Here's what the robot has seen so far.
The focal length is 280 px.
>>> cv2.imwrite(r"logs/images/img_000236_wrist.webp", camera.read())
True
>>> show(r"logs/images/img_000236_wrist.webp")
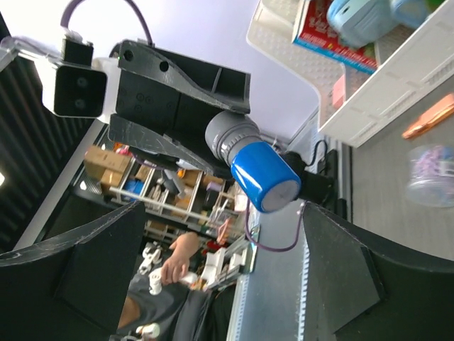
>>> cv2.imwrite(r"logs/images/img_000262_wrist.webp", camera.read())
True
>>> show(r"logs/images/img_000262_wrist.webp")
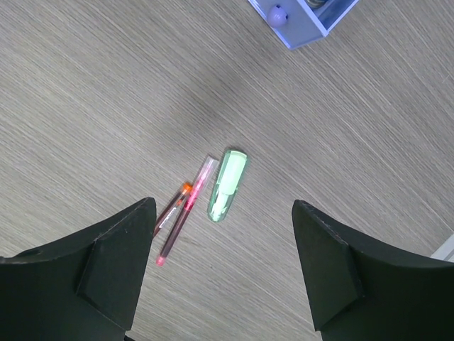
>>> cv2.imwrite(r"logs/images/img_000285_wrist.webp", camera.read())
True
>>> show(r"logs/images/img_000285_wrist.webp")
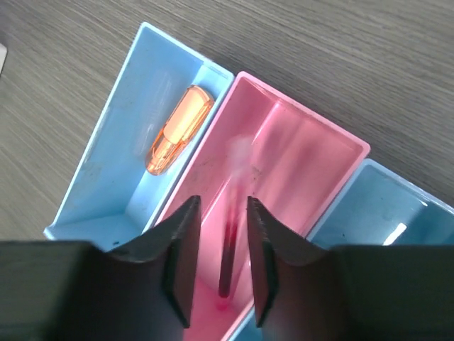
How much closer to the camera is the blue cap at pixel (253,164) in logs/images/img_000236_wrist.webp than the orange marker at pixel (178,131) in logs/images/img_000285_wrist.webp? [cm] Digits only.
8.3

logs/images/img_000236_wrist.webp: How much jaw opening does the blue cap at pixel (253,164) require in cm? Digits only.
2.6

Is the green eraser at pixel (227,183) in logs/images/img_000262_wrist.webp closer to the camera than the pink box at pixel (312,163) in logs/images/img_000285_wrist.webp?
No

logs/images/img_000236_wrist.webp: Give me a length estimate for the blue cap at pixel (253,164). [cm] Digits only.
3.7

